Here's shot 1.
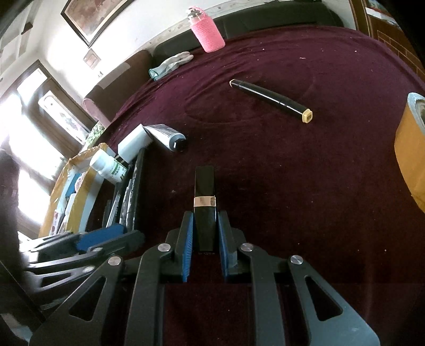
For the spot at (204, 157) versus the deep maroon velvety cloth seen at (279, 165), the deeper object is the spot at (204, 157).
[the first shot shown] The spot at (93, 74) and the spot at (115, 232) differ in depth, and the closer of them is the spot at (115, 232).
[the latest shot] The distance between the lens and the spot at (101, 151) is 194 millimetres.
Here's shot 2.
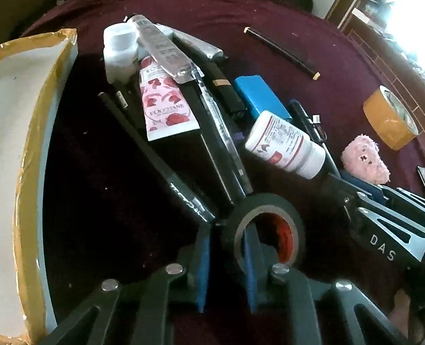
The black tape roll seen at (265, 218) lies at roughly 124 millimetres from the camera.
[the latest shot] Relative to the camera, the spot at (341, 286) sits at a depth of 64 millimetres.
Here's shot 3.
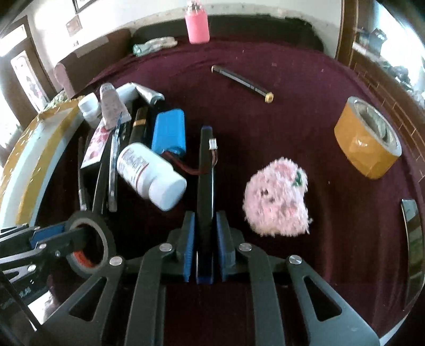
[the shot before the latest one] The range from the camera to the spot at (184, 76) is 151 millimetres.
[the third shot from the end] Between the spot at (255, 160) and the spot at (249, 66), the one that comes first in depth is the spot at (255, 160).
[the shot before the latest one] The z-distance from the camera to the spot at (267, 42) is 264 millimetres.
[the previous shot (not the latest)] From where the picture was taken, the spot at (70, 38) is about 143 millimetres away.
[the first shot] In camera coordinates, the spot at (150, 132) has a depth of 221 millimetres.
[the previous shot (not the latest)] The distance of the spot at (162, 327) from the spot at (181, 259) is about 39 millimetres.
